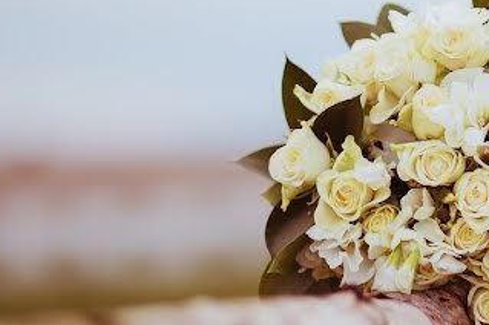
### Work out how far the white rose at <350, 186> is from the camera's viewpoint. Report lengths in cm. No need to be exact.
Measured from the camera, the white rose at <350, 186> is 85 centimetres away.

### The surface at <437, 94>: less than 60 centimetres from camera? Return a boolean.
false

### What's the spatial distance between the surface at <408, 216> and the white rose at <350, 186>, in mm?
The white rose at <350, 186> lies at a distance from the surface at <408, 216> of about 34 millimetres.

